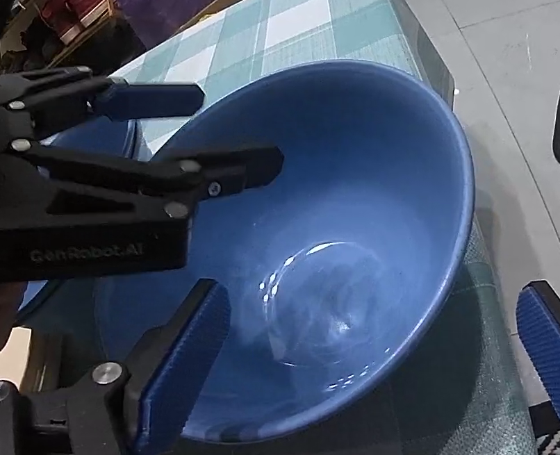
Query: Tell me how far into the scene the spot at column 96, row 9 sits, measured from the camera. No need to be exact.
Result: 114 centimeters
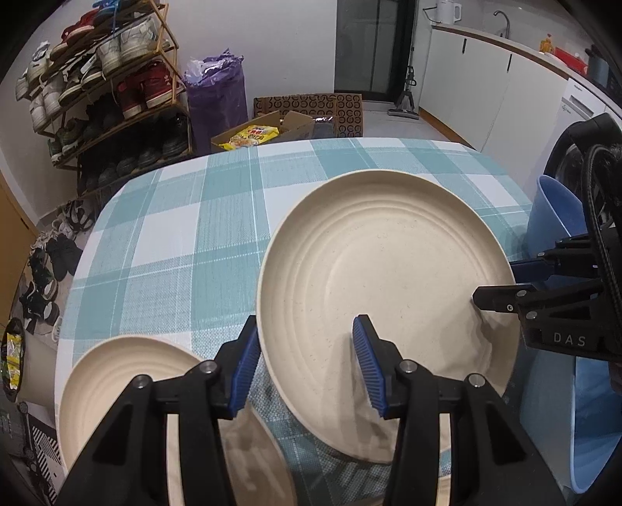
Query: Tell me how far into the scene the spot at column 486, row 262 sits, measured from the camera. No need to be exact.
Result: 15 centimeters
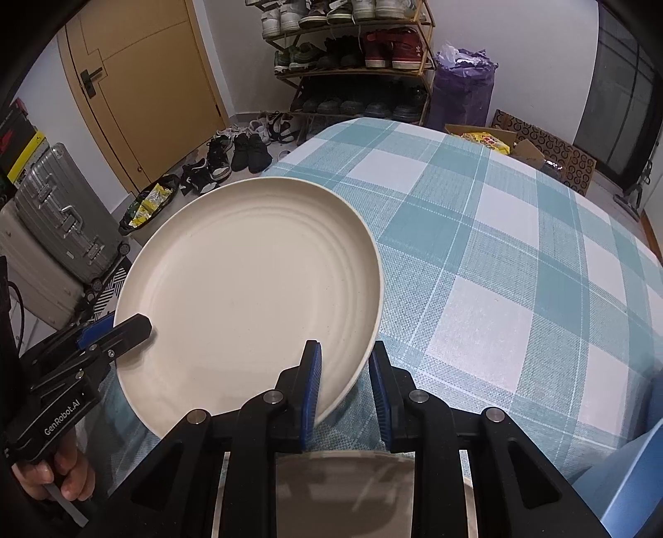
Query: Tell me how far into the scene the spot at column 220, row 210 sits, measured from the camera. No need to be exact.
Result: 19 centimeters
